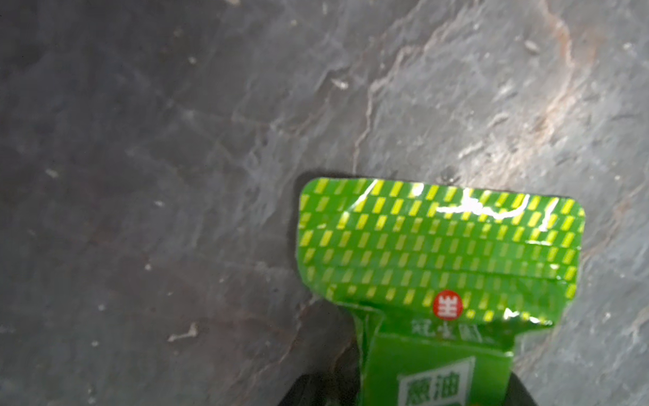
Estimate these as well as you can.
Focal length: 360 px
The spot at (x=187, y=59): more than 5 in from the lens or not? No.
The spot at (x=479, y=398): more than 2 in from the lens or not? Yes.
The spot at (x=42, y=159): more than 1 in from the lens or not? Yes.
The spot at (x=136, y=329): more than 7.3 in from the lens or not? No.
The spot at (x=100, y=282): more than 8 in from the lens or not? No.
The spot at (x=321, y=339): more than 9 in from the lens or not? No.
